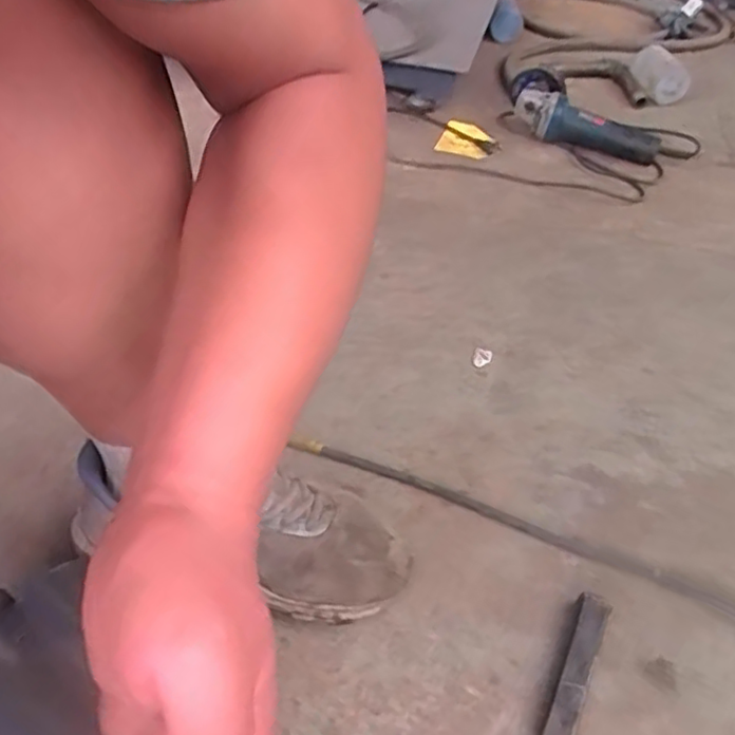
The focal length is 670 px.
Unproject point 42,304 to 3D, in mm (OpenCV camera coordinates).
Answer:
(-159, -31, 338)

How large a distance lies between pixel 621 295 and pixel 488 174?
37.5 centimetres

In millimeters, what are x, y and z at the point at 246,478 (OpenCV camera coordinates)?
(-47, 44, 262)

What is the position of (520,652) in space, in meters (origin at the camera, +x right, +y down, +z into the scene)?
(0.136, 0.253, 0.577)

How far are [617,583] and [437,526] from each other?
0.182 metres

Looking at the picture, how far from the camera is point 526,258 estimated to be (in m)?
0.988

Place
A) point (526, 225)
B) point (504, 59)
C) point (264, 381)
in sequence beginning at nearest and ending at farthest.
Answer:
point (264, 381) → point (526, 225) → point (504, 59)

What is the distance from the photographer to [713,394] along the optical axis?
814 mm

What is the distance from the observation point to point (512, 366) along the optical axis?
0.844 meters

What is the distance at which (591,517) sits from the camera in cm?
67.8

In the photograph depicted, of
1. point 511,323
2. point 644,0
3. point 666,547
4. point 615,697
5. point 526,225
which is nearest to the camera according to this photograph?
point 615,697

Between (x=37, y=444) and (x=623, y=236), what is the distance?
2.910 ft

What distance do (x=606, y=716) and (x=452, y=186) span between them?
34.21 inches

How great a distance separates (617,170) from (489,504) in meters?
0.768

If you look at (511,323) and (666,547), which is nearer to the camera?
(666,547)

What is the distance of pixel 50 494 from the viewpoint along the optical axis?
694 mm

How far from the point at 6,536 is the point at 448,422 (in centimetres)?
46.5

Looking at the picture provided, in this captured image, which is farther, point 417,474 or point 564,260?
point 564,260

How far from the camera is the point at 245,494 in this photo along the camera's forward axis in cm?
25.8

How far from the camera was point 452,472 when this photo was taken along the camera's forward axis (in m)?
0.716

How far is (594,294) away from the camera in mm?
942

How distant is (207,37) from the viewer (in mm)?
292

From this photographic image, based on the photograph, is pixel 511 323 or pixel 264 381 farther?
pixel 511 323
